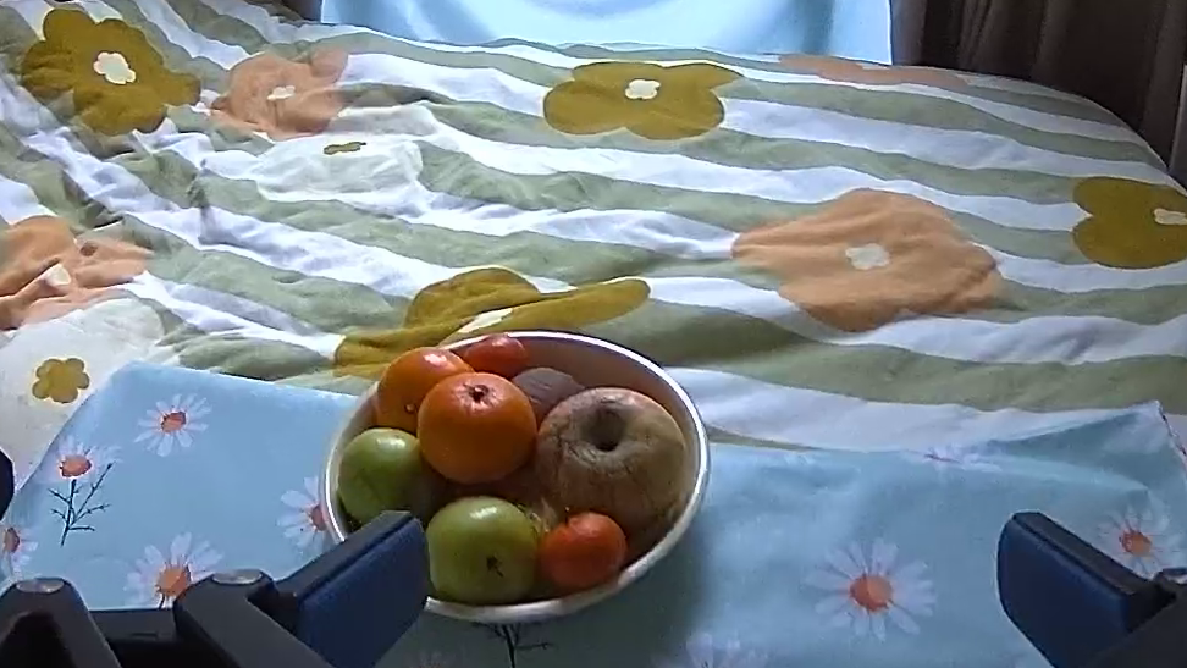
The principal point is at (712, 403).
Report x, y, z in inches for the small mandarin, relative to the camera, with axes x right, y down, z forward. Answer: (-2.1, 4.2, 15.3)
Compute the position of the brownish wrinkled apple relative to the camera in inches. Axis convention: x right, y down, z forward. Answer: (-1.7, 2.8, 16.4)
